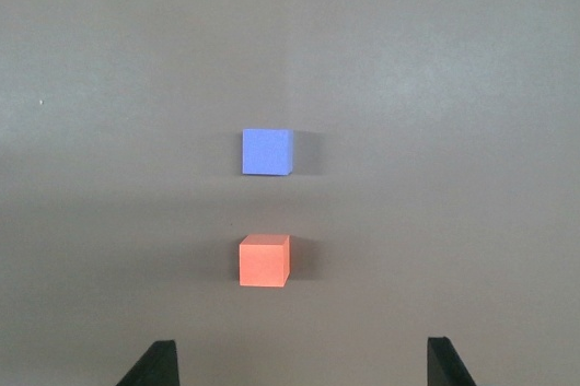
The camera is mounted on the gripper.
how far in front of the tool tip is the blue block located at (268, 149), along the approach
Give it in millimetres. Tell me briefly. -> 408 mm.
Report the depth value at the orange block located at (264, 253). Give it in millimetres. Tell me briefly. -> Approximately 583 mm.
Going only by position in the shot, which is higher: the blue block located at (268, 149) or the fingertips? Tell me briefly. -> In the shot, the blue block located at (268, 149) appears higher than the fingertips.
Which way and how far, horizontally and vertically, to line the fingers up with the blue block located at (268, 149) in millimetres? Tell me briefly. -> Move 68 mm left and 70 mm up.
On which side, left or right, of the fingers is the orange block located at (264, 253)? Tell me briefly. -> The answer is left.
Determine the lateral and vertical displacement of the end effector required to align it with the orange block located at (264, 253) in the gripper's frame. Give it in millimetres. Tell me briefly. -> Shift 77 mm left and 73 mm down.
